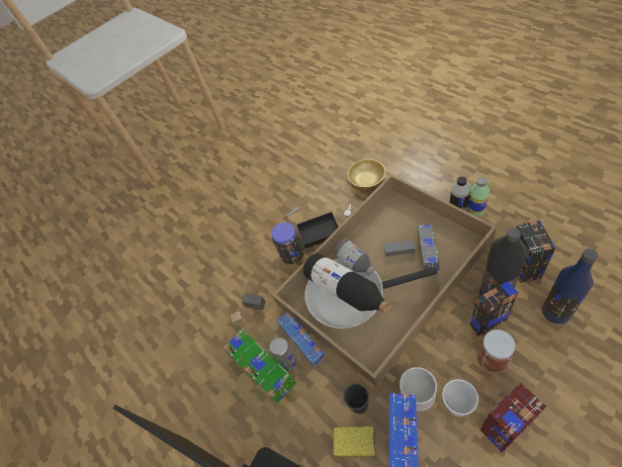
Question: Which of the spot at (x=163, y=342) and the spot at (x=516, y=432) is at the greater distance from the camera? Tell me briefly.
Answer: The more distant is the spot at (x=163, y=342).

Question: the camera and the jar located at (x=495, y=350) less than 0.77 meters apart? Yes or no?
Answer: no

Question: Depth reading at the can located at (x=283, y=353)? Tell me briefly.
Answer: About 1.17 meters from the camera.

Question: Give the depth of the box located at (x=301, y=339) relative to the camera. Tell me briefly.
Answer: Looks like 1.28 meters.

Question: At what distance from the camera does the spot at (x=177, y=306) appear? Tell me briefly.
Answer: 1.48 meters or so.

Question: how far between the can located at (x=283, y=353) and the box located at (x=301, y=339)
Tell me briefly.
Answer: Around 0.12 meters, point to point.

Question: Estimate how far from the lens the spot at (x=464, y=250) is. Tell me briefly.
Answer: About 1.39 meters.

